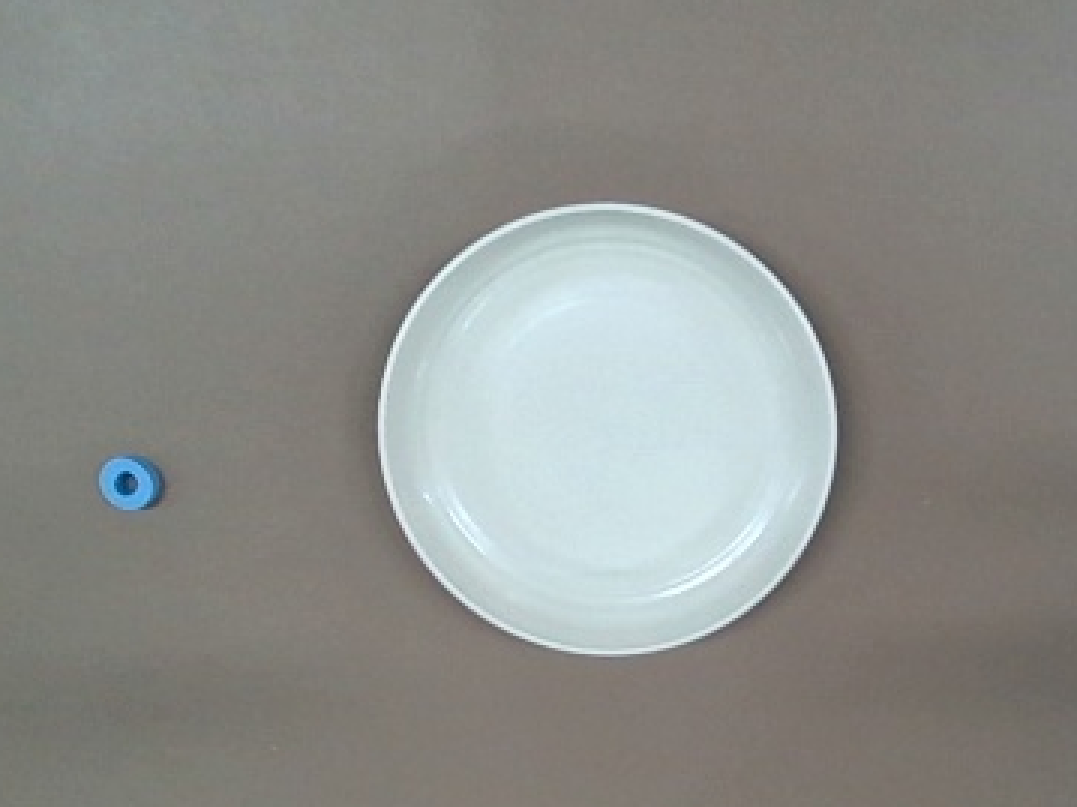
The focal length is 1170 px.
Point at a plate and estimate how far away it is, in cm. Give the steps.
Position in the image: (607, 412)
Edge pixels: (379, 429), (835, 429)
Span in pixels = 835 - 379 = 456 px
True span ≈ 19.7 cm
Depth = focal length · true span / span in pixels = 1170 · 19.7 / 456 = 50.5 cm
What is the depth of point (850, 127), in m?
0.490
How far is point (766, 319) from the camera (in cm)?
49.6
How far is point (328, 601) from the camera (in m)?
0.551
